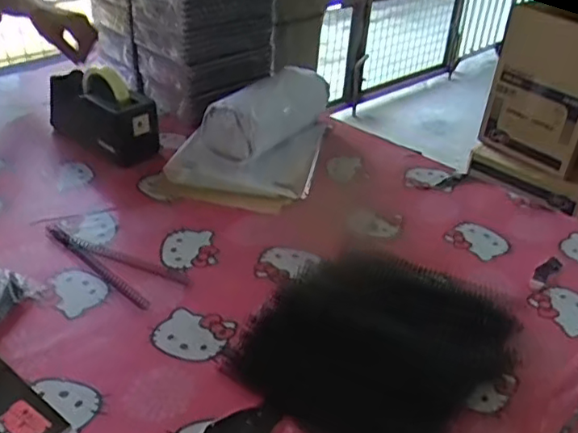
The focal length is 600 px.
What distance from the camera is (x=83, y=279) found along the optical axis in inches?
27.93

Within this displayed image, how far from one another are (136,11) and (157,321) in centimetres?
63.6

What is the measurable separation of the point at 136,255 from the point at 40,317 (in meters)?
0.14

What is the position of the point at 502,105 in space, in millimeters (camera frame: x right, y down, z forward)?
(682, -355, 1912)

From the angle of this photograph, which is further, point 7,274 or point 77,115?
point 77,115

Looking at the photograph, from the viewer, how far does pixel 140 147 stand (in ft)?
2.97

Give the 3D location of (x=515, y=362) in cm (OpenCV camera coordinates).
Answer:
(23.1, 14.9, 61.0)

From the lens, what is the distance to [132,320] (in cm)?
65.3

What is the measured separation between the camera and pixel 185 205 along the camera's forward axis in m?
0.84

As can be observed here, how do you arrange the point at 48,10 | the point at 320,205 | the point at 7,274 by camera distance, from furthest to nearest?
the point at 48,10 > the point at 320,205 > the point at 7,274

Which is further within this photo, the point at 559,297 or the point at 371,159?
the point at 371,159

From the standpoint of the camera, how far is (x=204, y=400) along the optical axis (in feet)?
1.87

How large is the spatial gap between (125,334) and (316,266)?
226 mm

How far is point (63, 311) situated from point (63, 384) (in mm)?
108

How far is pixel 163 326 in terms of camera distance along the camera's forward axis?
25.54 inches

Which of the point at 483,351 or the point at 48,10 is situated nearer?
the point at 483,351

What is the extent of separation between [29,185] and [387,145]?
56.2 cm

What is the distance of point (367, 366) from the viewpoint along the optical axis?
58.8 cm

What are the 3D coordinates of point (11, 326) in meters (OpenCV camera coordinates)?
(-0.295, 0.117, 0.637)

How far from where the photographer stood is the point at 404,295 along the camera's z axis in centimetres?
65.3

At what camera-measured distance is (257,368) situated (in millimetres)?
593

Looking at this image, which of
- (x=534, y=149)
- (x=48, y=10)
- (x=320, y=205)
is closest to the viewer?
(x=320, y=205)

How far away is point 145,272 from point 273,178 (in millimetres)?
279
